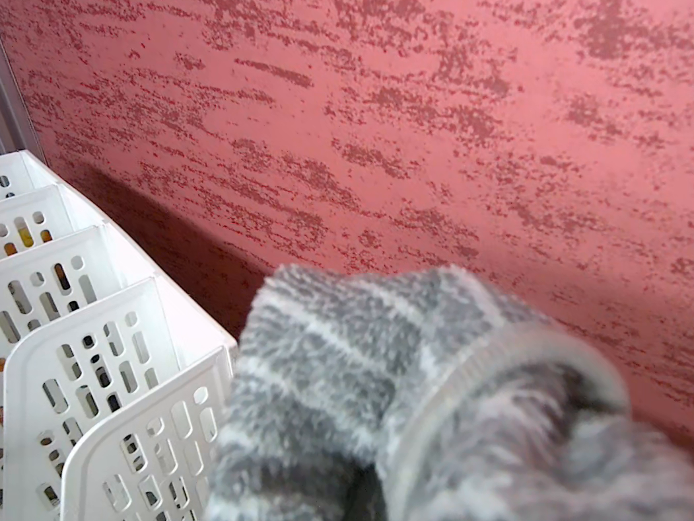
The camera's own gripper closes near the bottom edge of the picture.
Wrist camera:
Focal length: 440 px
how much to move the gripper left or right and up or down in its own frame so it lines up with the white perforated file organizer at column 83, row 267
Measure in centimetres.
Left by 24.1 cm, then down by 7.4 cm.
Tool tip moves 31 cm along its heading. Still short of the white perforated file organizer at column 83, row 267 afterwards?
No.
